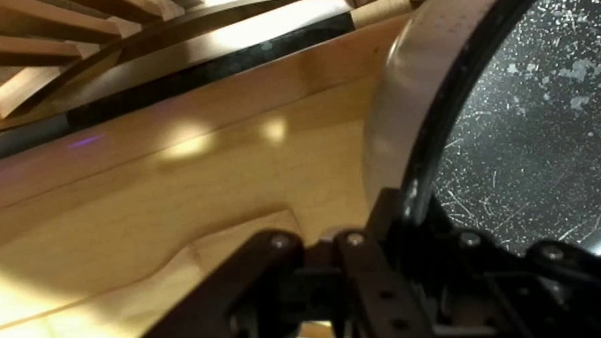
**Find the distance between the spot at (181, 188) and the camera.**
approx. 0.338 metres

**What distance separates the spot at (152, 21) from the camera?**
approx. 0.490 metres

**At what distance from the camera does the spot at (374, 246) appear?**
approx. 0.122 metres

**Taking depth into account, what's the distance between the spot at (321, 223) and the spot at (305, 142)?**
approx. 0.062 metres

